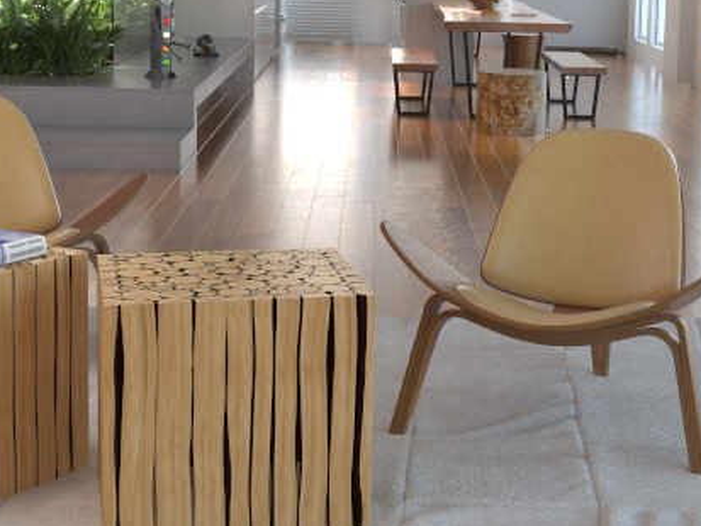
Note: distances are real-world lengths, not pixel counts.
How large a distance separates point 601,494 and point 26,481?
1290 mm

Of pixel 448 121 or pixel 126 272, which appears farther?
pixel 448 121

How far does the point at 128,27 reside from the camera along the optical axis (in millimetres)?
10492

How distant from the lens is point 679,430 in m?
3.92

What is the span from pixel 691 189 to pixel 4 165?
4.04 metres

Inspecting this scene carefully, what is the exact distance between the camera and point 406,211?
6983mm

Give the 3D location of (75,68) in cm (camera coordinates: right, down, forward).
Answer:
(-164, -117, 915)

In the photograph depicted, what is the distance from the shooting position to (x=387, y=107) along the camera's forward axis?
11.1 metres

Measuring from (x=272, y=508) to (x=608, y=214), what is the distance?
138 centimetres

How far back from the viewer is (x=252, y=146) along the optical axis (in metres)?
8.99

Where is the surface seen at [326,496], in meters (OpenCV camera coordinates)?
(-0.05, 0.49, 3.26)

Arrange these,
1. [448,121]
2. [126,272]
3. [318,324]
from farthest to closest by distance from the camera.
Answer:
[448,121] → [126,272] → [318,324]

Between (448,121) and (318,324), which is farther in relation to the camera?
(448,121)

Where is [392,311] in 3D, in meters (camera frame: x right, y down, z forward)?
(0.15, 0.16, 5.14)

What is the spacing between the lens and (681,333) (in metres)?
3.60

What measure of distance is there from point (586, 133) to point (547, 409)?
79 cm

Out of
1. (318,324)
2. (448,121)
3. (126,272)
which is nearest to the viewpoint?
(318,324)

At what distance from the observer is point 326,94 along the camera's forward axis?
39.3 ft

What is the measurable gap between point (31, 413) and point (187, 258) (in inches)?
18.9

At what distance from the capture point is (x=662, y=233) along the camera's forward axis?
398cm

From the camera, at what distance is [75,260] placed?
3.54m

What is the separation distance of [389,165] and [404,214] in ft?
4.87
